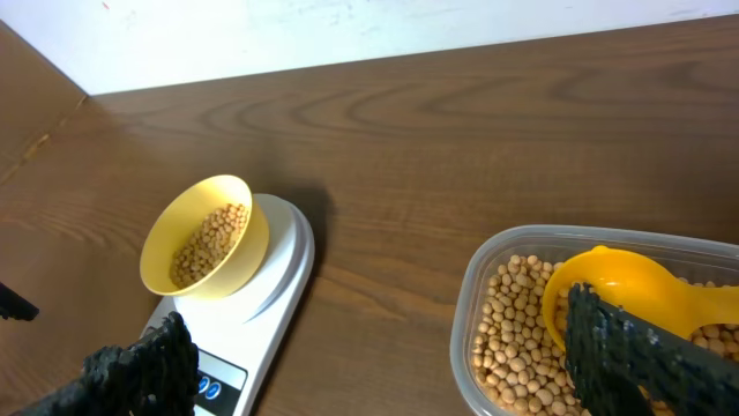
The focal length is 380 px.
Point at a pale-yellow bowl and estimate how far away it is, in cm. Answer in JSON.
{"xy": [222, 190], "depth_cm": 36.5}
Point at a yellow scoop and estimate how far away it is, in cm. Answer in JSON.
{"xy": [635, 283], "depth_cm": 20.5}
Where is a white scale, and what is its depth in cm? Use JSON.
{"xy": [237, 324], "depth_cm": 32.3}
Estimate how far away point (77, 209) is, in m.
0.603
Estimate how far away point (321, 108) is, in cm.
51.4
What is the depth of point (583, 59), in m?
0.392
